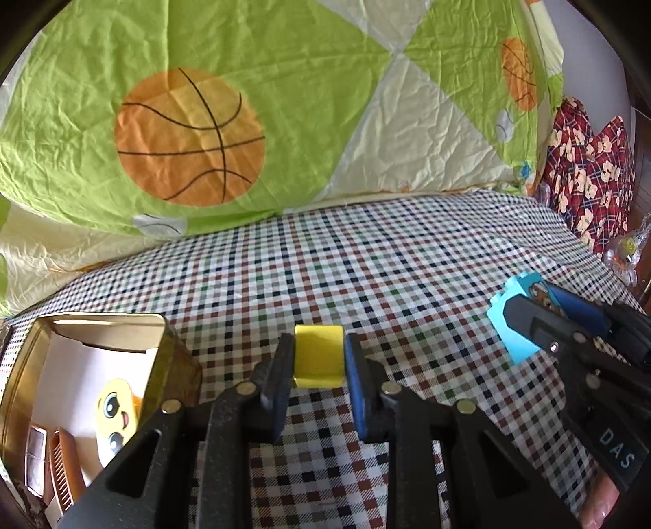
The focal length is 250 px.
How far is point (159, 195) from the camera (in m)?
0.212
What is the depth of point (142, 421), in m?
0.078
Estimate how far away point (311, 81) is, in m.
0.193
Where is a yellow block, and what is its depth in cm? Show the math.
Pixel: (320, 344)
Opposite edges: (319, 325), (319, 388)
Span in pixels = 388 - 325 = 63 px
Real span ≈ 3.2 cm
Depth = focal length * real span / span in pixels = 250 * 3.2 / 63 = 12.7 cm
